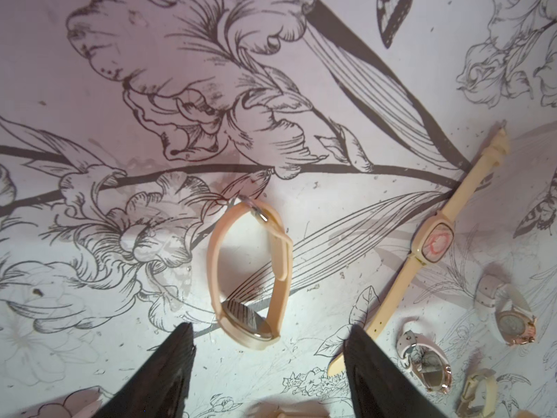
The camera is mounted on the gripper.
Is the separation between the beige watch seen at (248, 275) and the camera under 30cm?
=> yes
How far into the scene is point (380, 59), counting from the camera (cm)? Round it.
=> 13cm
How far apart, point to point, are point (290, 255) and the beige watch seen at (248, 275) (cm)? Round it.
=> 3cm
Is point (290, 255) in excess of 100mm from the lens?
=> yes
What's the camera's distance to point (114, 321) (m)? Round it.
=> 0.12m
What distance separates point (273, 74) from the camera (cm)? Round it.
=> 12cm
